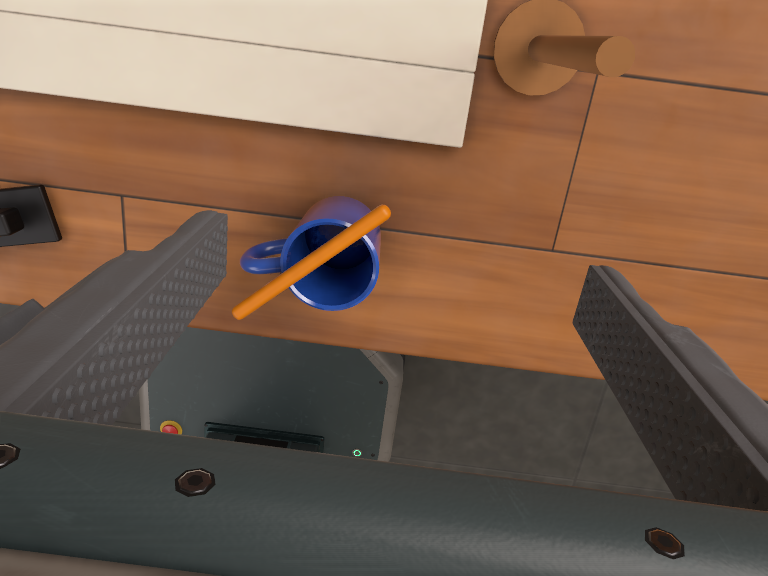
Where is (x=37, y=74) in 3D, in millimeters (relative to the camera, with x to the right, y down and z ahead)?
(-239, -147, 396)

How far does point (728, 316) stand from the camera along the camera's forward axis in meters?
0.46

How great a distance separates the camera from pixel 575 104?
399 mm

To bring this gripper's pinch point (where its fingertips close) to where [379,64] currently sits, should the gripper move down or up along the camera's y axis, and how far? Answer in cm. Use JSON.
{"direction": "up", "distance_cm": 14.3}

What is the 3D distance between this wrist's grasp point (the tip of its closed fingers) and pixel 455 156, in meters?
0.23

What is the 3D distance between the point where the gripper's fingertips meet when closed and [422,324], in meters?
0.27

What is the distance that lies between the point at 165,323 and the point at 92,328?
3.4 cm

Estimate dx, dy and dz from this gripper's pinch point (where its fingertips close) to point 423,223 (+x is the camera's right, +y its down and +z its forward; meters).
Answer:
(0.023, -0.043, 0.230)

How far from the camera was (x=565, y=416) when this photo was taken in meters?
1.49

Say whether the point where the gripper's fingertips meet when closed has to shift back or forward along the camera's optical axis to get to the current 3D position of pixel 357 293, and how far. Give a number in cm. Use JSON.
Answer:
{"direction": "forward", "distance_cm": 18.9}

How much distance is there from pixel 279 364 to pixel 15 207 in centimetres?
75.5

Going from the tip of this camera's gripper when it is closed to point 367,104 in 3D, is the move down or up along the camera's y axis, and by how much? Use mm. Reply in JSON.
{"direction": "up", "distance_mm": 119}

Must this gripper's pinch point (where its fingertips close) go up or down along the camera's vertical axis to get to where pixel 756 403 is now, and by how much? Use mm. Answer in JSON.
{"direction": "down", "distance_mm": 32}

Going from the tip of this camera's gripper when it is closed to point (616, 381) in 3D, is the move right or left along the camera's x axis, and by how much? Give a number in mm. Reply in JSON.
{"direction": "right", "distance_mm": 61}

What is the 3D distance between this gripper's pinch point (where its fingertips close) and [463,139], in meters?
0.22

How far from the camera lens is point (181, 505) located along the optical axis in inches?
2.63

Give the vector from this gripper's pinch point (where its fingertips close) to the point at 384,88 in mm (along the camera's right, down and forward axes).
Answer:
(-7, -129, 182)

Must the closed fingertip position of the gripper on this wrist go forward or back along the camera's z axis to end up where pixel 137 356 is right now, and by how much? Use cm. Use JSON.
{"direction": "back", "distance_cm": 7.0}

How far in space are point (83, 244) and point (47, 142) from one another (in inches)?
3.17

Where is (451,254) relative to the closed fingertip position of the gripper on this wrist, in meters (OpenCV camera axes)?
(0.045, -0.019, 0.239)
